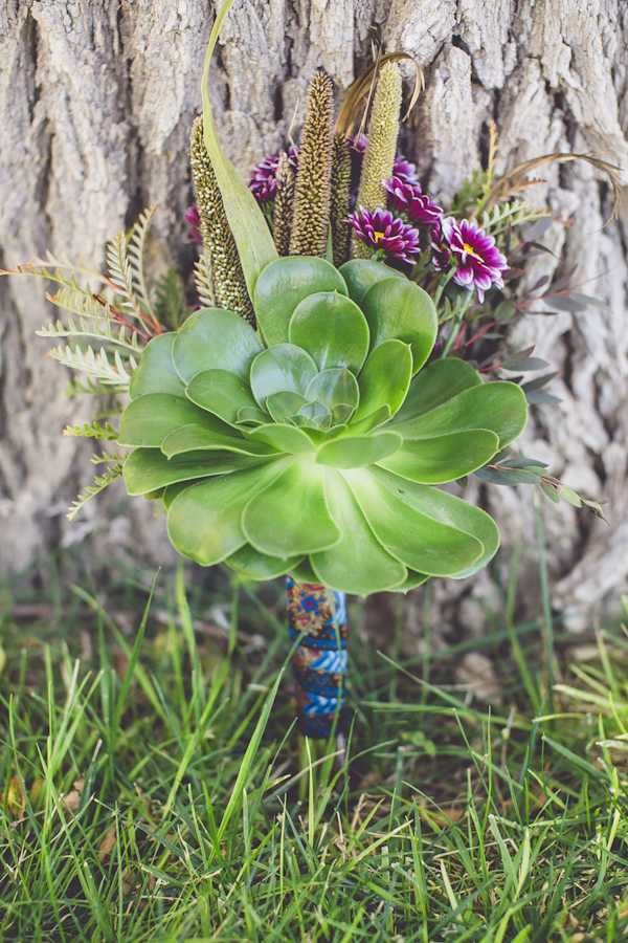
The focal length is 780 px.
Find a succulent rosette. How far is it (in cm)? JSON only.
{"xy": [317, 433], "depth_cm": 36.9}
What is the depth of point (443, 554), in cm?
35.9
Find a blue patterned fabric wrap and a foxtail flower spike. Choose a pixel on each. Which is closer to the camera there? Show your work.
Blue patterned fabric wrap: pixel (318, 656), depth ~ 44.0 cm
Foxtail flower spike: pixel (217, 232), depth ~ 38.8 cm
Depths: 38.8 < 44.0
Answer: foxtail flower spike
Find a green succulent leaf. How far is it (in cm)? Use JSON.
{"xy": [178, 467], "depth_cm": 37.3}
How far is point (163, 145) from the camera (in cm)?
43.8
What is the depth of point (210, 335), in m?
0.378
